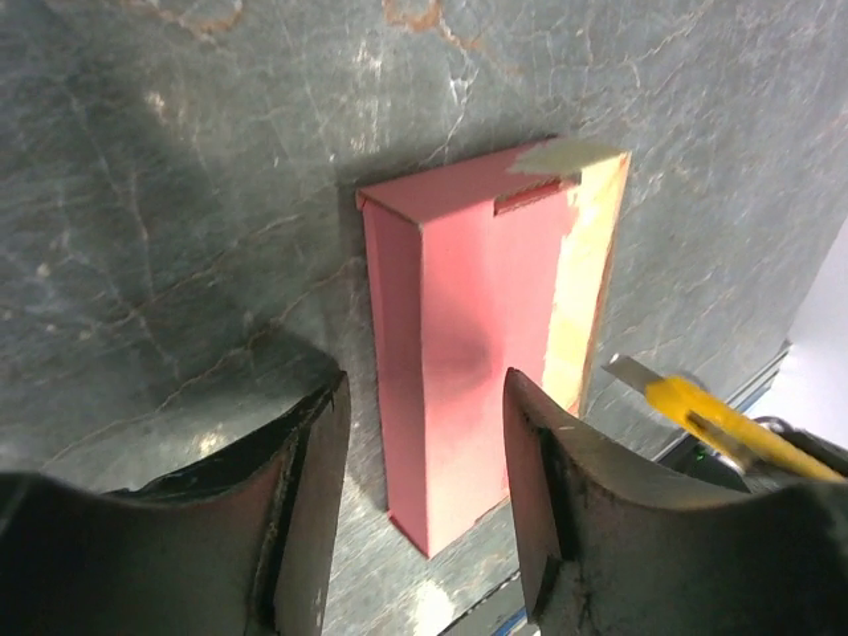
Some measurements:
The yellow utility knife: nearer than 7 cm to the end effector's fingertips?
No
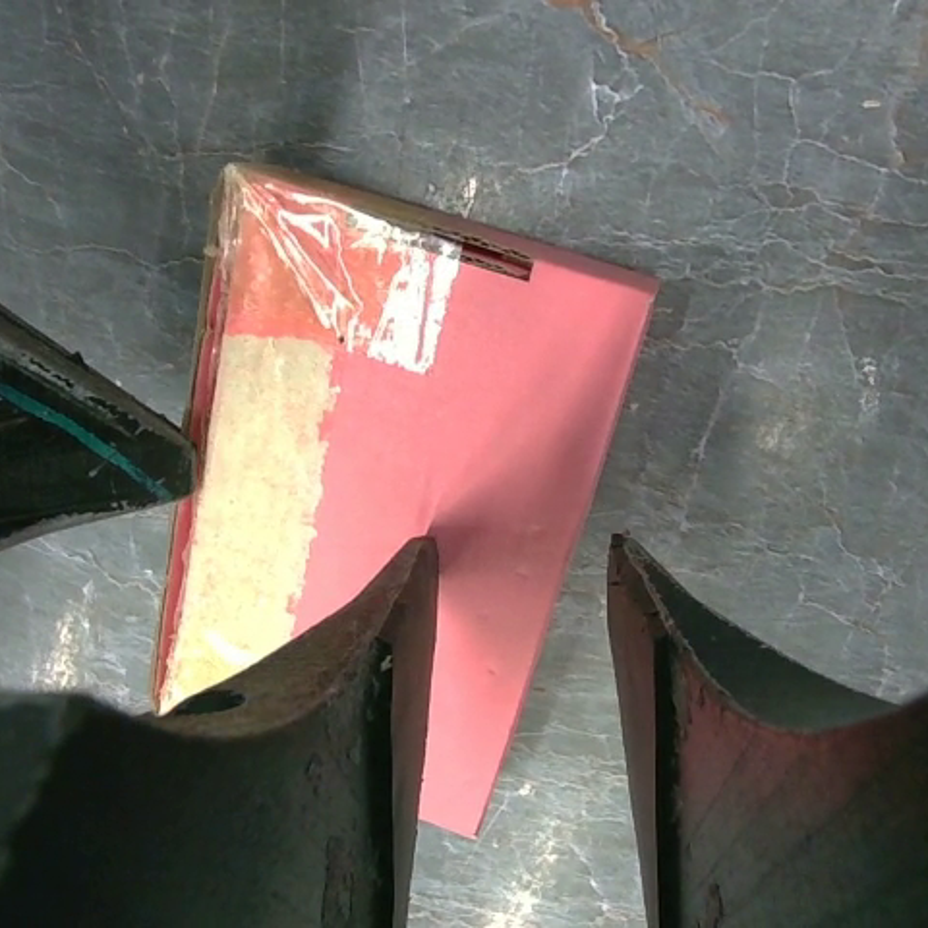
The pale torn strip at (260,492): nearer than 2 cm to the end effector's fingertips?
No
